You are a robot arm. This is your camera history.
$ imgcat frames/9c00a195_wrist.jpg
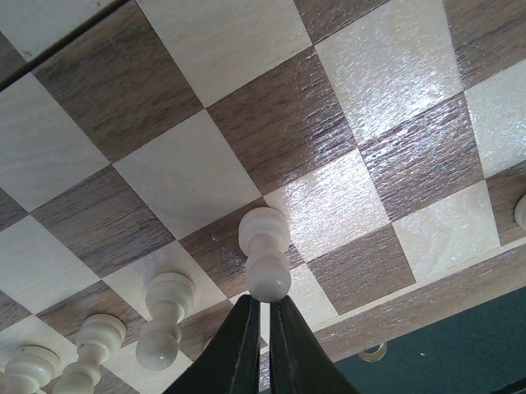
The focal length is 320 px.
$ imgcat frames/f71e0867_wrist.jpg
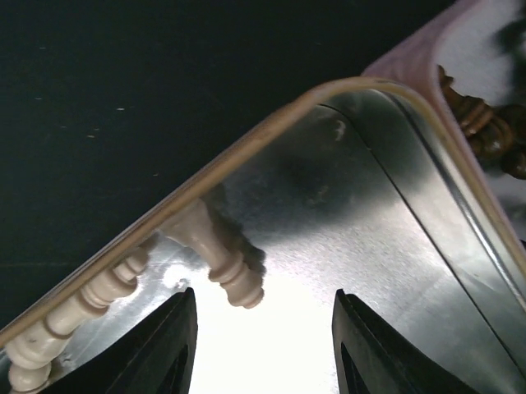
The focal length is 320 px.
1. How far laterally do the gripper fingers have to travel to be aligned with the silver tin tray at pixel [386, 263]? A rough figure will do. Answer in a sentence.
The left-right offset of the silver tin tray at pixel [386, 263] with respect to the end effector is 2 inches right.
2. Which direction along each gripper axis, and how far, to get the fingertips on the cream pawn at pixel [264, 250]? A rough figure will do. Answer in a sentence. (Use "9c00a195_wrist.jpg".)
To touch the cream pawn at pixel [264, 250], the robot must shift its gripper 0 inches left, 1 inch up and 0 inches back.
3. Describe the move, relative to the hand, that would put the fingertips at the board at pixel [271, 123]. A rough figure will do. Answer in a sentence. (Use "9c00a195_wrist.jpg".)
The hand-frame displacement from the fingertips to the board at pixel [271, 123] is 0 inches right, 2 inches up and 1 inch forward.
